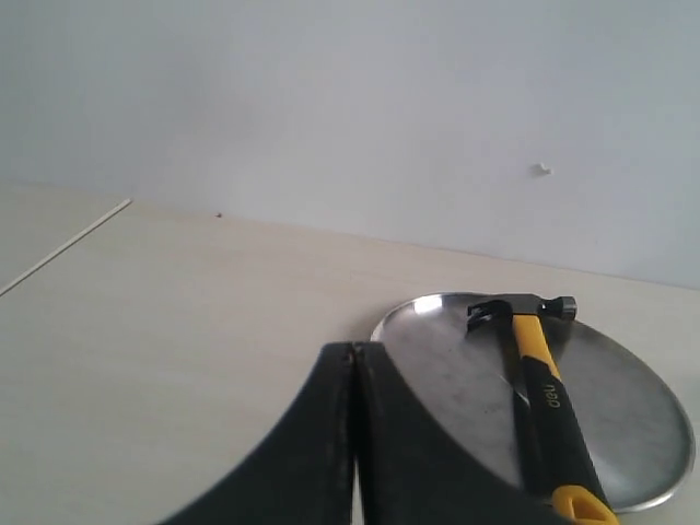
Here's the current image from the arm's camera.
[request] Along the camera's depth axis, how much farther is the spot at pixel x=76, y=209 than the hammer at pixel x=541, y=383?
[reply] 27.8 cm
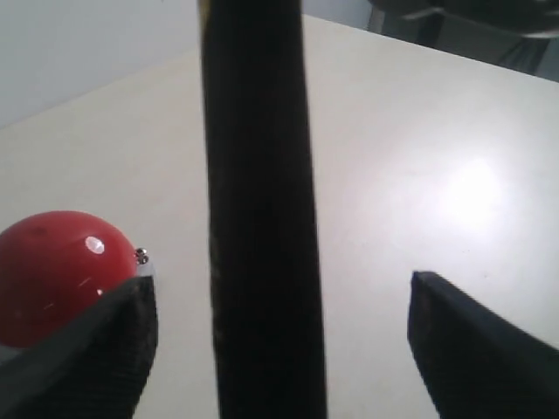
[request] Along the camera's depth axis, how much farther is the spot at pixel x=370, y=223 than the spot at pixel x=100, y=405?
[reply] 29.4 cm
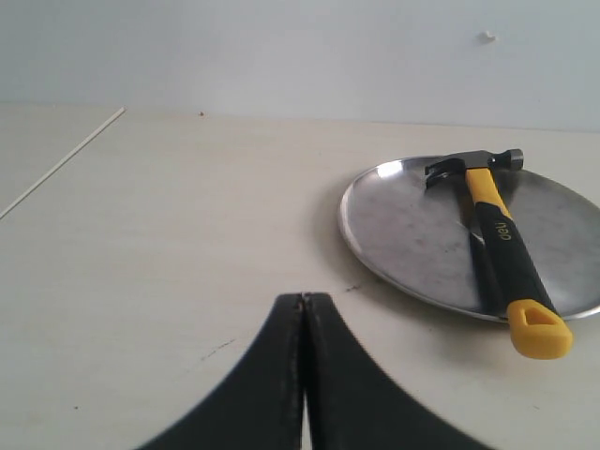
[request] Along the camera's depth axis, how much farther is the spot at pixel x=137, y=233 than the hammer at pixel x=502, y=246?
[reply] 7.7 cm
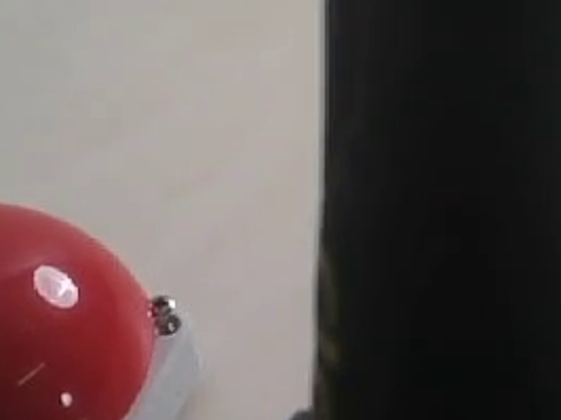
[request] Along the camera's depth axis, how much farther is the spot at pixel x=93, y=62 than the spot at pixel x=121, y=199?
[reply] 6.8 cm
